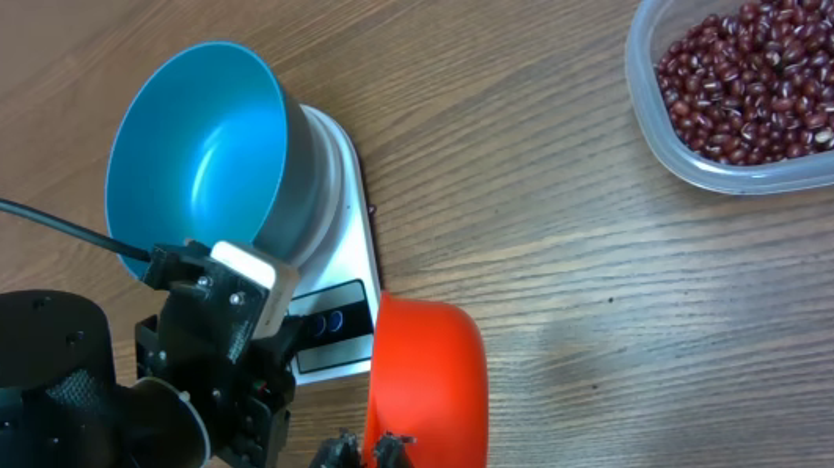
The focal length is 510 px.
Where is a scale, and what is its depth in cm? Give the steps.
Pixel: (336, 297)
Opposite edges: (329, 379), (345, 131)
Apparent size = √((345 − 329)² + (379 − 131)²) = 249 px
Actual size ≈ 18.2 cm
Depth = focal length × actual size ÷ apparent size = 510 × 18.2 ÷ 249 = 37.3 cm
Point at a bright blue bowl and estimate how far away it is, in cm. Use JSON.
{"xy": [211, 182], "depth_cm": 40.8}
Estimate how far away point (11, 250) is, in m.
0.622
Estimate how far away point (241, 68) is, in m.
0.344
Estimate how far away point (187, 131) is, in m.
0.393
